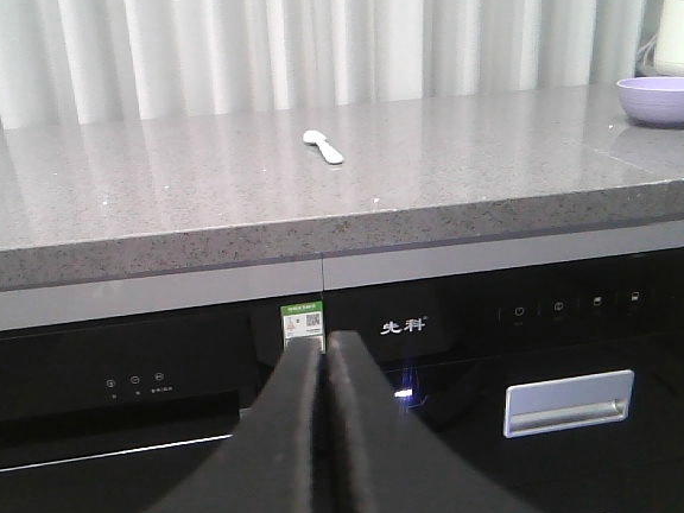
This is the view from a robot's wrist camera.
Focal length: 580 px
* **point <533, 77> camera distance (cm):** 123
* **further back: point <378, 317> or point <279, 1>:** point <279, 1>
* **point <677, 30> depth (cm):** 114
